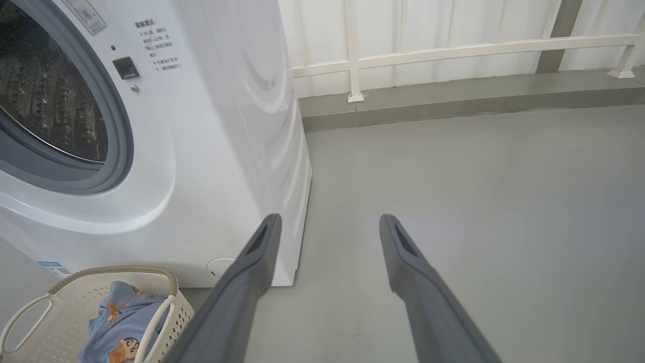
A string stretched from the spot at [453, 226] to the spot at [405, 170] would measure 232 millimetres.
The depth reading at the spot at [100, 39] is 238 millimetres.
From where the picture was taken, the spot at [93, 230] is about 418 millimetres away.
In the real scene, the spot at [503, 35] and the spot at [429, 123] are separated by 407 millimetres, point to point.
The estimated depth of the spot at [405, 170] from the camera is 738 millimetres.
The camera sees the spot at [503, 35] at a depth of 861 millimetres.
